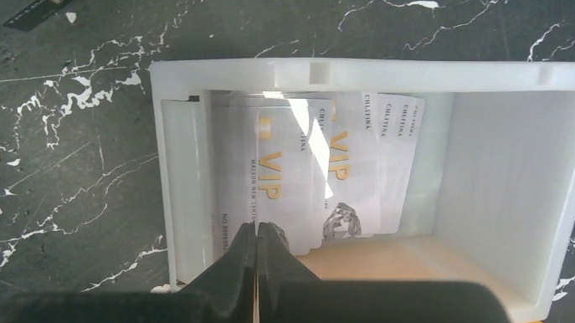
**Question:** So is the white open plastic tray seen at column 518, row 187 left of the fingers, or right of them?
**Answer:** right

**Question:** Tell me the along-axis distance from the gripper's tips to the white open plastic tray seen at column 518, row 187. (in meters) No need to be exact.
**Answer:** 0.03

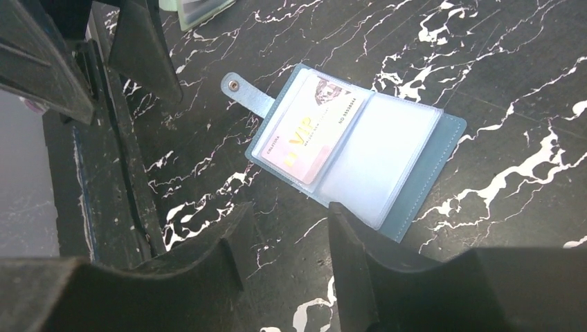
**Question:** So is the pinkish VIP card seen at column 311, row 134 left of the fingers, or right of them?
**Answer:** right

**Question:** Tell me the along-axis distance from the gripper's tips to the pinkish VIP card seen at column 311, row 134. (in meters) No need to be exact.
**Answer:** 0.11

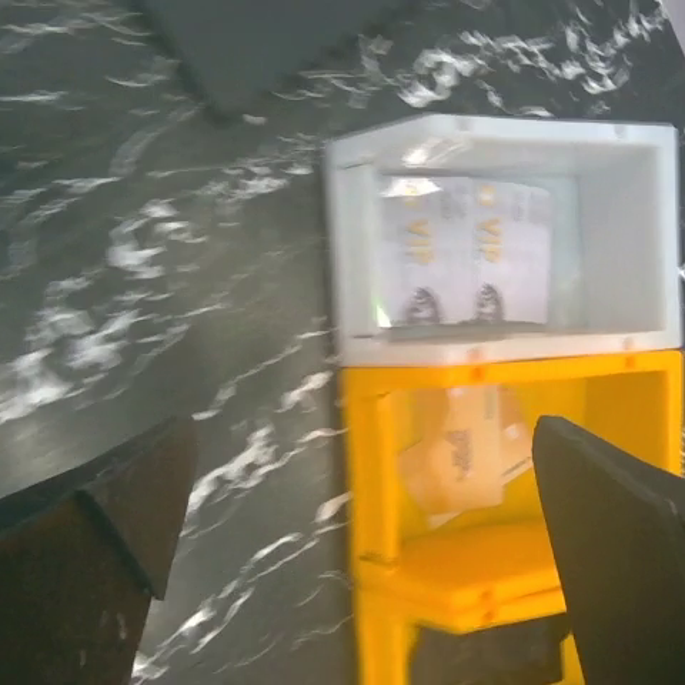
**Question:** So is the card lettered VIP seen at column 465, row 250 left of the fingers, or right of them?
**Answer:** right

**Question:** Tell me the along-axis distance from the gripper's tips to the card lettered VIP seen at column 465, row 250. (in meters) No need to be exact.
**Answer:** 0.21

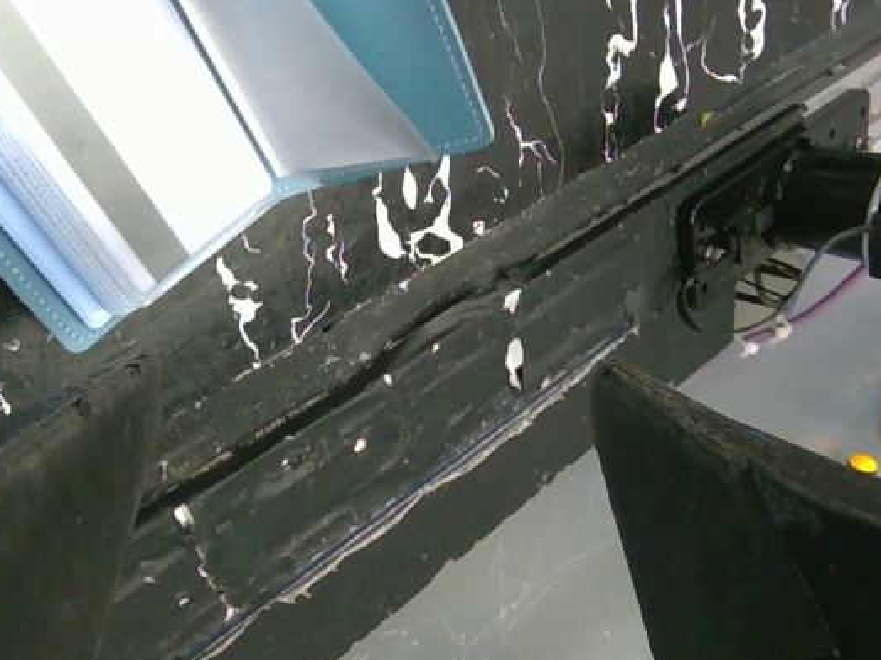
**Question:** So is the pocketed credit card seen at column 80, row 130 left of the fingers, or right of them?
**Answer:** left

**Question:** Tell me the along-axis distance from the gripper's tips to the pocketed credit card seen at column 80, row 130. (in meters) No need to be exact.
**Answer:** 0.07

